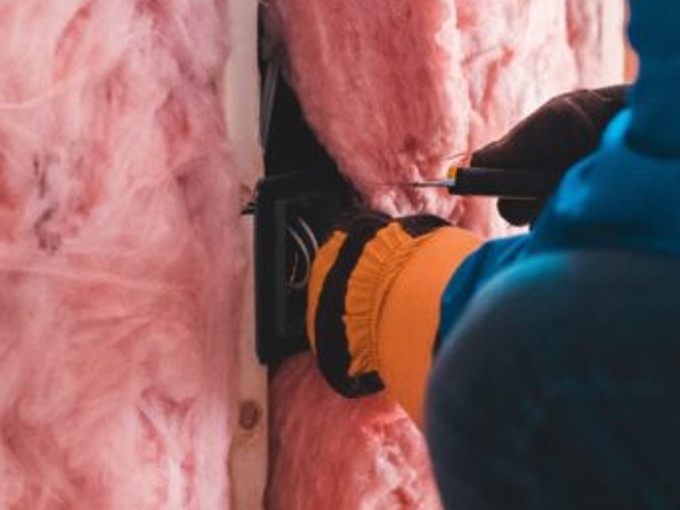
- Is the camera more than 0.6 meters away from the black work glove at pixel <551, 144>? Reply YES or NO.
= YES
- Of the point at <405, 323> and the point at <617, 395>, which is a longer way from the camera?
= point at <405, 323>
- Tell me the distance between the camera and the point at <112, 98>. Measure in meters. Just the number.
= 1.51
